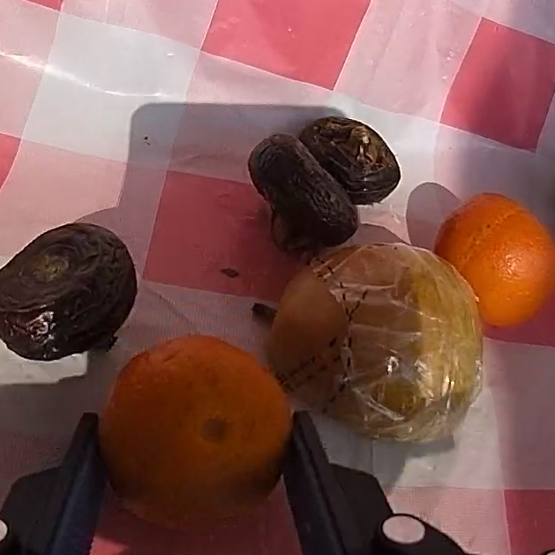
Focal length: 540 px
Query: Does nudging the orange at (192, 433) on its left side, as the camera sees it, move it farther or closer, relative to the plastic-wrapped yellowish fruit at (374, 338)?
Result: closer
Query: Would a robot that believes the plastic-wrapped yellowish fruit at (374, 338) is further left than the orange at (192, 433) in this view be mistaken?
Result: yes
